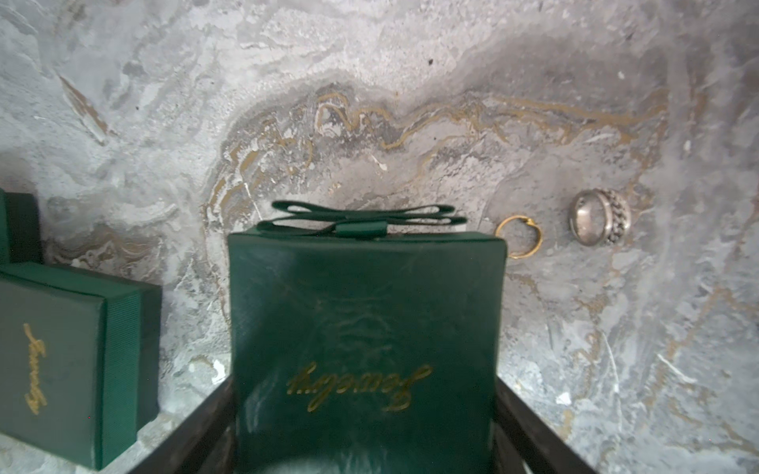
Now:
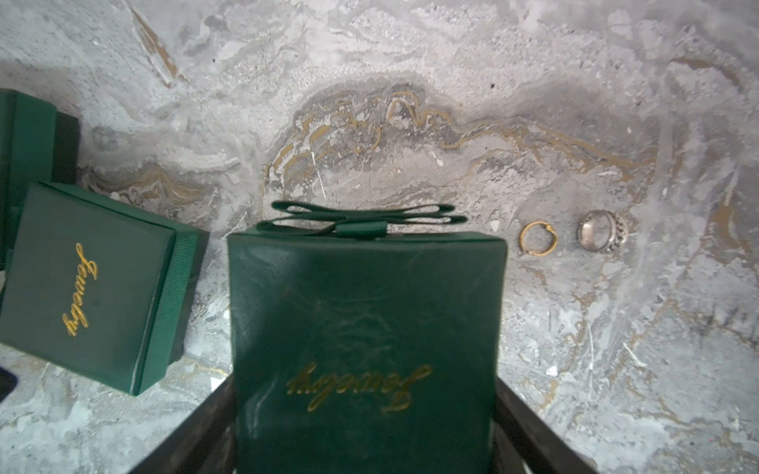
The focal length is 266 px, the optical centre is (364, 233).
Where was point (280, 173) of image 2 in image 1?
[217, 212]
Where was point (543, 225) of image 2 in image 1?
[522, 219]
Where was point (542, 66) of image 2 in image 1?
[489, 22]
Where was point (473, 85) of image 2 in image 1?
[408, 67]
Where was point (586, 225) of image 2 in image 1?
[580, 211]
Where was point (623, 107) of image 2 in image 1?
[607, 46]
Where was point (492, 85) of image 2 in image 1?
[430, 62]
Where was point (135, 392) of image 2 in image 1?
[98, 467]
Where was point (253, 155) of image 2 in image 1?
[189, 197]
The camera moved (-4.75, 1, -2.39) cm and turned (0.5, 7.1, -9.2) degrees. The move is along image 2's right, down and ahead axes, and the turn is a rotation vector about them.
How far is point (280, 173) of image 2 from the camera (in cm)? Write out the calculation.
In image 1: (217, 212)
Lens distortion: small
Corrected for the turn = (217, 212) rotated by (-0.5, -7.1, 9.2) degrees = (177, 185)
Disparity in x = 177 - 280 = -103 px
Pixels from centre = 177 - 364 = -187 px
Depth = (focal length * move right - pixels from centre * move ahead) / disparity = (266 * (-4.75) - (-187) * (-2.39)) / (-103) = (-1263.5 - 446.93) / (-103) = -1710.43 / (-103) = 16.6 cm
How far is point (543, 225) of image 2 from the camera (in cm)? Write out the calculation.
In image 1: (522, 219)
Lens distortion: small
Corrected for the turn = (522, 219) rotated by (-0.5, -7.1, 9.2) degrees = (480, 243)
Disparity in x = 480 - 543 = -63 px
Pixels from centre = 480 - 364 = 116 px
Depth = (focal length * move right - pixels from centre * move ahead) / disparity = (266 * (-4.75) - 116 * (-2.39)) / (-63) = (-1263.5 - (-277.24)) / (-63) = -986.26 / (-63) = 15.7 cm
